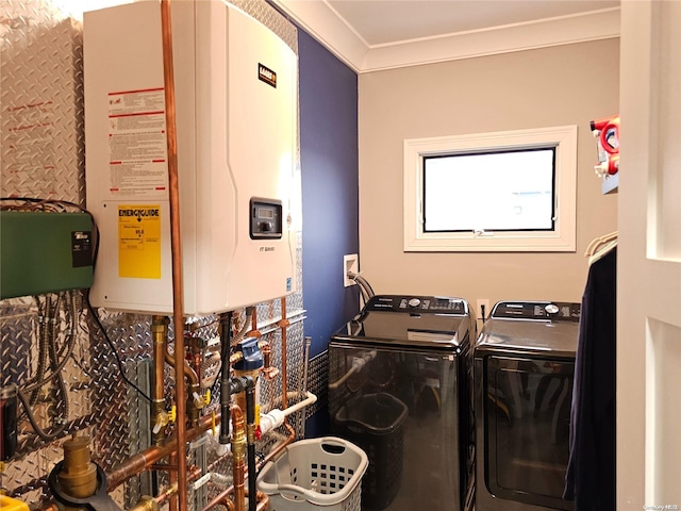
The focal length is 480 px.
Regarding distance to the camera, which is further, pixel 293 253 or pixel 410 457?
pixel 410 457

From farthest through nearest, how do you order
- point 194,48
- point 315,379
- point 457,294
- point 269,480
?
point 457,294, point 315,379, point 269,480, point 194,48

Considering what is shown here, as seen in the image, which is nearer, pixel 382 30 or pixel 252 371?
pixel 252 371

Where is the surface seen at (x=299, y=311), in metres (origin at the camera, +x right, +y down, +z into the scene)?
(-0.17, 0.23, 2.01)

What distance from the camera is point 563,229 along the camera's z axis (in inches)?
96.5

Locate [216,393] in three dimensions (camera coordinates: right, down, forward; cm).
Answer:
(-38, 42, 147)

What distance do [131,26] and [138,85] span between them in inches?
5.0

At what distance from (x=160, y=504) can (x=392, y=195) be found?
6.59 ft

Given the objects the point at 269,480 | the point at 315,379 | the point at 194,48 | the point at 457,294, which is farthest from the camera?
the point at 457,294

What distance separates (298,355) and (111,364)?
0.93 metres

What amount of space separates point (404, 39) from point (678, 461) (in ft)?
7.85

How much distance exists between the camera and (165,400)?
119 centimetres

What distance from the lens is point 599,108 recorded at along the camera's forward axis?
235cm

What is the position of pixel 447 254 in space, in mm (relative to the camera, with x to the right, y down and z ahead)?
(596, -3, 2672)

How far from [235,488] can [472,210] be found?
6.53 ft

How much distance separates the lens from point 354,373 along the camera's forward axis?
6.80 feet

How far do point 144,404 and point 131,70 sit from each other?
0.81 meters

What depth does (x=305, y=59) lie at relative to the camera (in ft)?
7.01

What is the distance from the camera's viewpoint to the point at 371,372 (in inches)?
80.4

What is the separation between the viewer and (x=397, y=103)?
107 inches

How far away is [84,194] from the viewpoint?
43.5 inches

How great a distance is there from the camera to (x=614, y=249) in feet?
3.70

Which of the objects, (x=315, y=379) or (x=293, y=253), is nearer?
(x=293, y=253)
